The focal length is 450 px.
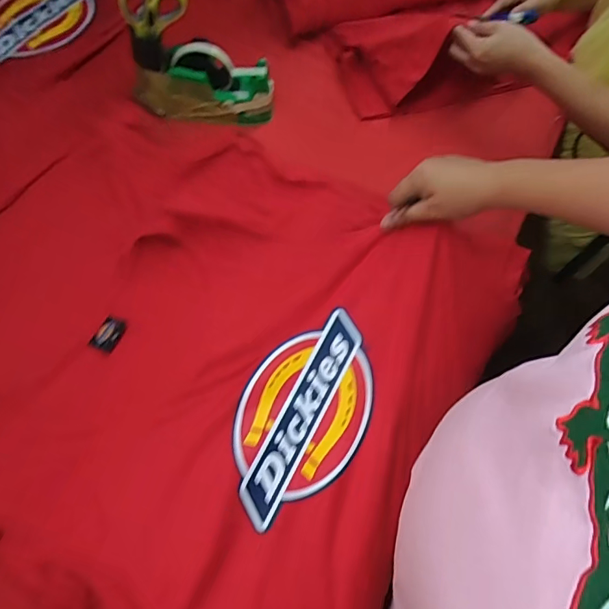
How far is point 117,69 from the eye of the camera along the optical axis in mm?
646

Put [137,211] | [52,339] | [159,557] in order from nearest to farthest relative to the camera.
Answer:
1. [159,557]
2. [52,339]
3. [137,211]

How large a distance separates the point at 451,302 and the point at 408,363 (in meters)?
0.094

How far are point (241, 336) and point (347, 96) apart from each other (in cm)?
42.8

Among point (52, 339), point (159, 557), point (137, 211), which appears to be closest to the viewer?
point (159, 557)

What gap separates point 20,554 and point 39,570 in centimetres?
2.2

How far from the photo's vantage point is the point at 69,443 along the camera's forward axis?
45.2 cm

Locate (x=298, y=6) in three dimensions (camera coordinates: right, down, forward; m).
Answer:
(-0.010, -0.493, 0.737)

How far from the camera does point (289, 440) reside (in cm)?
47.7

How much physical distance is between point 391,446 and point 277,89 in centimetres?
54.2

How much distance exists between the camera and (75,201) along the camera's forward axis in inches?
21.73

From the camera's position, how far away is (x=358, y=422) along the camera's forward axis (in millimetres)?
488

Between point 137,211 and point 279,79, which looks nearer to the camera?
point 137,211

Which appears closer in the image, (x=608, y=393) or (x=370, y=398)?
(x=608, y=393)

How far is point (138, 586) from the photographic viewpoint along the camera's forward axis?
0.402 metres

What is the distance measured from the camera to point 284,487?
460 mm

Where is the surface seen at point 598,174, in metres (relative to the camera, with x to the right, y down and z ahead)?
(0.276, -0.122, 0.419)

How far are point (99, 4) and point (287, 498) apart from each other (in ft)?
2.647

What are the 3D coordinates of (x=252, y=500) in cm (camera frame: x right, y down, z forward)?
(-5.3, 19.9, 45.0)

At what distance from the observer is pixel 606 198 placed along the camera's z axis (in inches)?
16.20

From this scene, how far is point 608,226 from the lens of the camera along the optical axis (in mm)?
424

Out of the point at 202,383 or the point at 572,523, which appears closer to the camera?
the point at 572,523

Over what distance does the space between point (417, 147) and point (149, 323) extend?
0.517 metres
